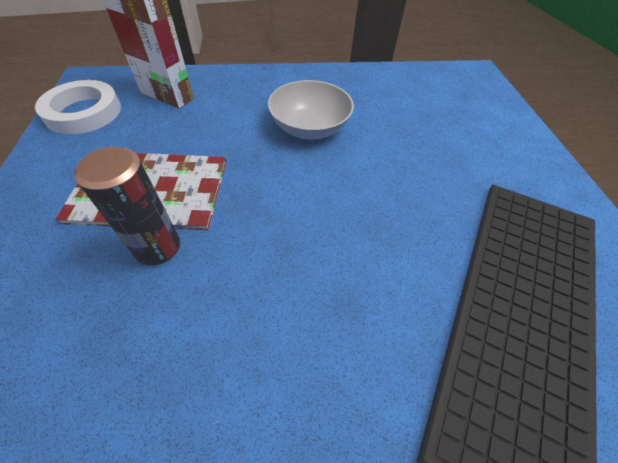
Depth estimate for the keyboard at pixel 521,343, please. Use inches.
12 inches
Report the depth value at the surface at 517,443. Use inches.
11 inches
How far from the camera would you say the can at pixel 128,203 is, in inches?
11 inches
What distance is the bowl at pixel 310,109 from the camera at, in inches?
22 inches
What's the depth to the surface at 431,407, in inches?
12 inches
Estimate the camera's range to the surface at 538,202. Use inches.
17 inches
